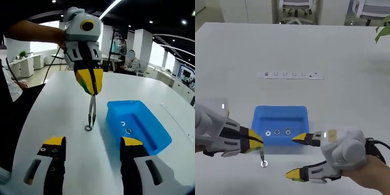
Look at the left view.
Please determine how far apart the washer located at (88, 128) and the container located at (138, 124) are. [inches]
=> 6.0 in
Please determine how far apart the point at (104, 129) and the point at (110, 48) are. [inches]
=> 71.5 in
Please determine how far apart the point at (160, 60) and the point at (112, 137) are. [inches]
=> 230.6 in
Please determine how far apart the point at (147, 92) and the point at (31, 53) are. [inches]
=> 182.0 in
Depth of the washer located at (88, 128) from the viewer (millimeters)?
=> 206 mm
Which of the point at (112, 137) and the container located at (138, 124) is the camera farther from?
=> the container located at (138, 124)
